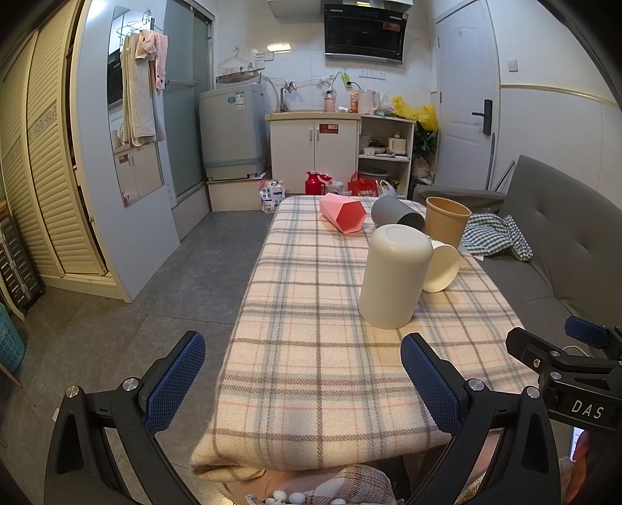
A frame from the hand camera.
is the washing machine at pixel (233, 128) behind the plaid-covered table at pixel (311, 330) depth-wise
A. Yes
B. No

A

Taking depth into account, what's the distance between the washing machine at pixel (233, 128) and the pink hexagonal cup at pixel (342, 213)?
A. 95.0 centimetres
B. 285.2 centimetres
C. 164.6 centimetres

C

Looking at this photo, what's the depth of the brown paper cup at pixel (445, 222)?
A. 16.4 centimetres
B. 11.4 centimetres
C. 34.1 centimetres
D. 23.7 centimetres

C

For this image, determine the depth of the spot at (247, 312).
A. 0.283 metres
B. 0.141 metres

A

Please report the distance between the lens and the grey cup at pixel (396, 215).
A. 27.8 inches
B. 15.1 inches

B

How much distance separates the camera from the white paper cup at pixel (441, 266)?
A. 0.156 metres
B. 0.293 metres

B

